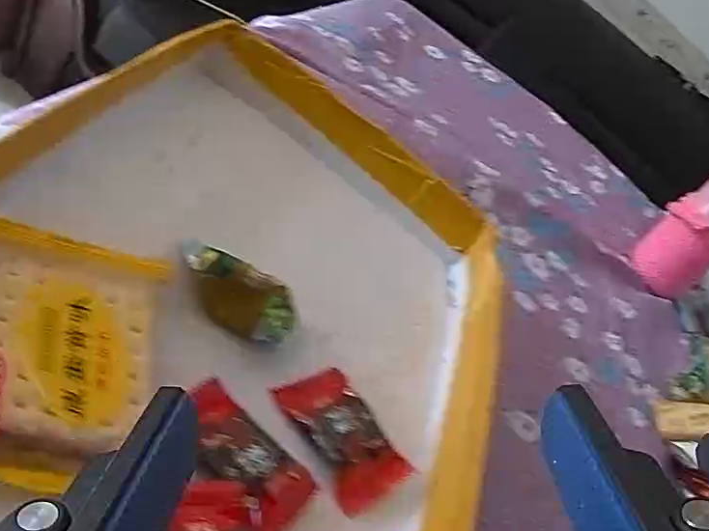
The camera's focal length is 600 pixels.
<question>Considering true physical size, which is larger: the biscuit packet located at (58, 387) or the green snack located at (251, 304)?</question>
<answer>The biscuit packet</answer>
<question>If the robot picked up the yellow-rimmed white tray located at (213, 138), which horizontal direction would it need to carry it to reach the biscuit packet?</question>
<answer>Left</answer>
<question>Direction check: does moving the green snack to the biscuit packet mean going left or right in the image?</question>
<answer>Left</answer>
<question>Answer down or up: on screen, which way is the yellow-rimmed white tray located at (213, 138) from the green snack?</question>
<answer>Up</answer>
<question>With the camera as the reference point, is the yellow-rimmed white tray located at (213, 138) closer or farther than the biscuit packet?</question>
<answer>Farther</answer>
